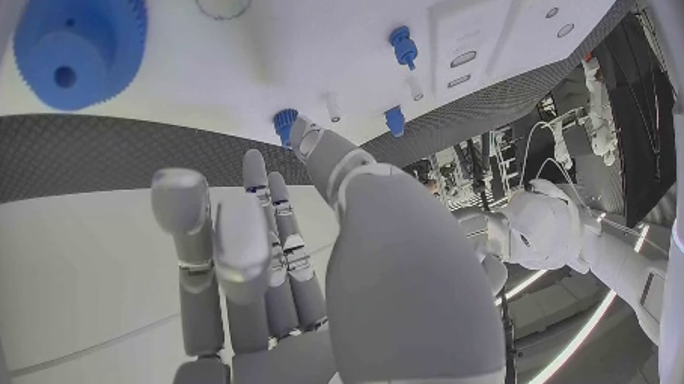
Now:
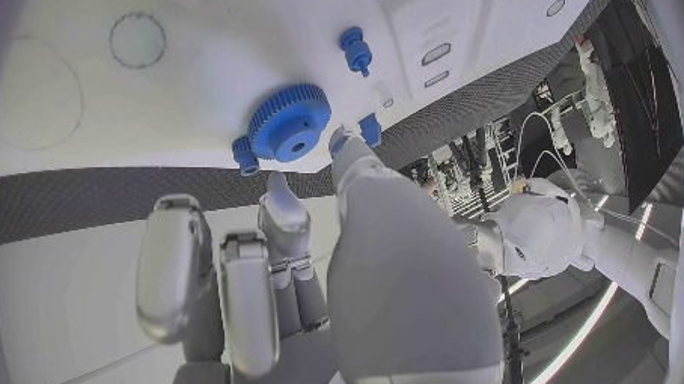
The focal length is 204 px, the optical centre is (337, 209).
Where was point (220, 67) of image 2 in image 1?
[289, 37]
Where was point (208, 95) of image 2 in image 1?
[269, 63]
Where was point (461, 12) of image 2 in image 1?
[489, 27]
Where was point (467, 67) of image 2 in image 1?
[486, 73]
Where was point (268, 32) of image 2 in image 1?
[339, 16]
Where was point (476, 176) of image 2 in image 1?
[479, 180]
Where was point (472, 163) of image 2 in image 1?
[476, 166]
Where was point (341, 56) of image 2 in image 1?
[389, 50]
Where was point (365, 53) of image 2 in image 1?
[412, 49]
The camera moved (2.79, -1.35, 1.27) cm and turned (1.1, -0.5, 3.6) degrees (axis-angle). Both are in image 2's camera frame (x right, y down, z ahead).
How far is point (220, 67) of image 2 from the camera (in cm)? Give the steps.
Match in image 1: (289, 37)
Lens distortion: too large to triangulate
Estimated depth ≈ 8.0 cm
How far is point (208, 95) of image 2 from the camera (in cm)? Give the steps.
Match in image 1: (269, 63)
Lens distortion: too large to triangulate
Estimated depth ≈ 9.1 cm
